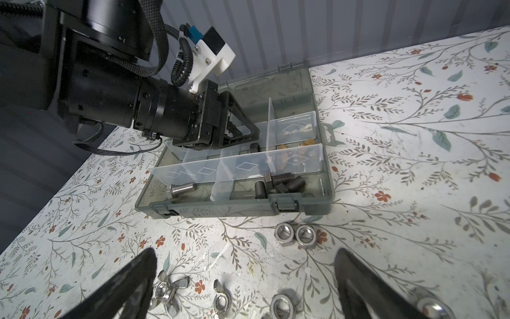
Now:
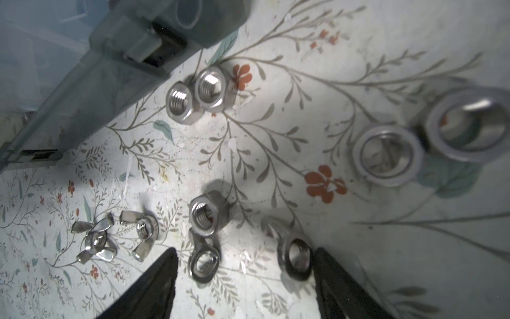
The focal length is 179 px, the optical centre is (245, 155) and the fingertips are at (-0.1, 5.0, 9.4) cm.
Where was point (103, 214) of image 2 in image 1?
[181, 275]
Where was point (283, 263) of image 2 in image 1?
out of view
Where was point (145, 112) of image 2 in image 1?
[252, 224]
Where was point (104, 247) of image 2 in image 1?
[170, 303]
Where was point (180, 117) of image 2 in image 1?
[283, 241]
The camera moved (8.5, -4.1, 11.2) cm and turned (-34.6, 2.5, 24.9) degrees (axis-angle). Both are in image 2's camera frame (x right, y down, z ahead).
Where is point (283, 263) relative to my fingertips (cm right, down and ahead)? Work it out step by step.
In image 1: out of view, so can't triangulate
Depth by eye: about 9.4 cm
Right of the camera: about 2.0 cm
Down from the camera: about 5.3 cm
From the fingertips = (right, down, depth) - fingertips = (2.0, 5.3, 9.4) - (-0.1, 5.0, 9.4) = (2.1, 0.3, 0.0) cm
If I closed now, would that point be between the fingertips? maybe
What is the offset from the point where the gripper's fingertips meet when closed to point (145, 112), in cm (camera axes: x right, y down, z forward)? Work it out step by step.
In image 1: (252, 224)
Lens distortion: small
With the camera's turn undone = (252, 224) rotated by (34.6, -2.5, -24.9) degrees = (248, 108)
Shift in x = 248 - 145 = 103 px
Pixels from centre = 248 - 245 = 3 px
Depth = (focal length * move right - pixels from centre * move ahead) / shift = (179 * 8.5 - 3 * 11.2) / 103 = (1521.5 - 33.6) / 103 = 1487.9 / 103 = 14.4 cm
Right of the camera: about -8.0 cm
Down from the camera: about -3.2 cm
From the fingertips = (right, down, depth) - fingertips = (-8.0, -3.2, 14.4) - (-0.1, 5.0, 9.4) = (-7.9, -8.2, 5.0) cm
If I closed now, would that point be between the fingertips? no
